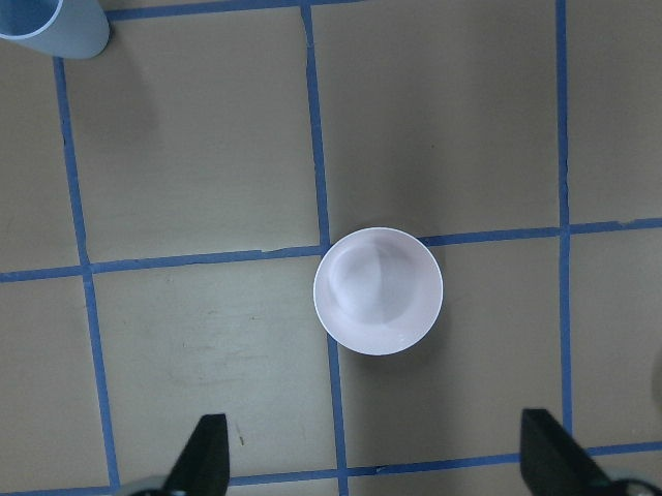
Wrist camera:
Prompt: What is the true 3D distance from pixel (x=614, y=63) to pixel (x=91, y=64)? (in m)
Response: 0.506 m.

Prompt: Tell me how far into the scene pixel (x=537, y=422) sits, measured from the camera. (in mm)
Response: 135 mm.

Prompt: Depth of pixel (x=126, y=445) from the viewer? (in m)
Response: 0.501 m.

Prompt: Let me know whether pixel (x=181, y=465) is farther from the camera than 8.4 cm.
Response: Yes.

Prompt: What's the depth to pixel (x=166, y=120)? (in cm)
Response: 46.5 cm.

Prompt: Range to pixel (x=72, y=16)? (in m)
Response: 0.394 m.

